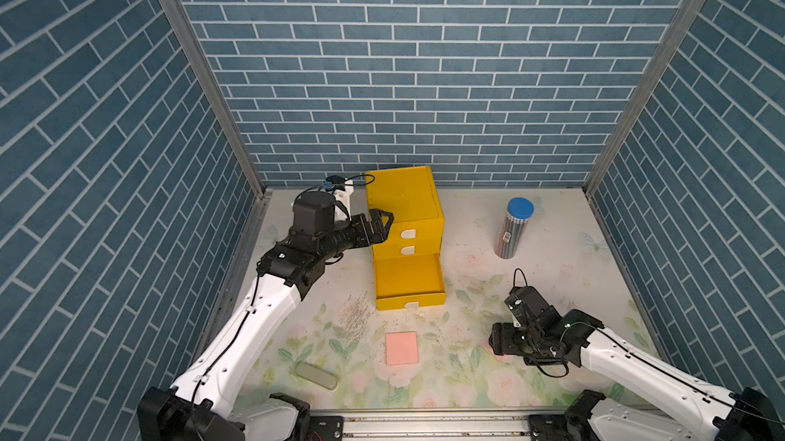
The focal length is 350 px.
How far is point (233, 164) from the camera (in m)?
1.118
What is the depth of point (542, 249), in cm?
107.4
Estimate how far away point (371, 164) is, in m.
1.194
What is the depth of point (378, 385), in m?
0.825
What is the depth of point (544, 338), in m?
0.620
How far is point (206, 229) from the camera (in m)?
0.959
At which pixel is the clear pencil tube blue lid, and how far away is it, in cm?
(520, 209), 91.9 cm
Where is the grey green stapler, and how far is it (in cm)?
(315, 374), 80.6 cm
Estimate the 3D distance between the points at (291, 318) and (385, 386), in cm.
30.6
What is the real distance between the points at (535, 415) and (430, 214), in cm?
51.5
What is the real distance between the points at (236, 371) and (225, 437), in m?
0.072
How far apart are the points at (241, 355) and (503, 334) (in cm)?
51.8
